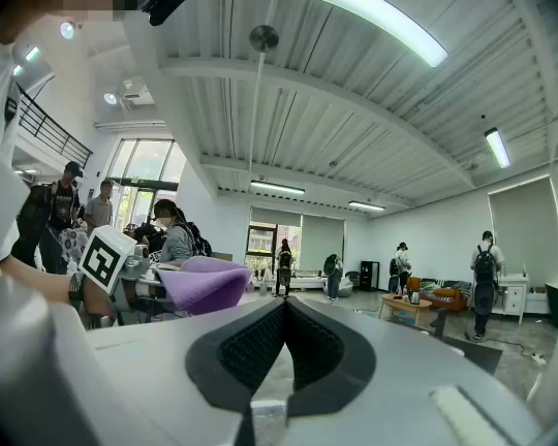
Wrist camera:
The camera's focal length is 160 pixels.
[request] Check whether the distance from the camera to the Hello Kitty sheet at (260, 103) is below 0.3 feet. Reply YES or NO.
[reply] Hello Kitty sheet not visible
[request] Point to any cloth.
[reply] (205, 281)
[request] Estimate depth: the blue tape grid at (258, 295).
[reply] not found
